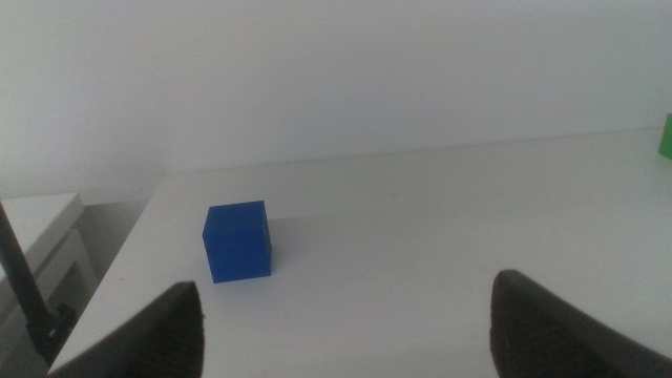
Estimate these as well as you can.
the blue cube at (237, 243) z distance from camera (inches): 15.9
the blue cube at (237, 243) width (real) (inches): 2.1
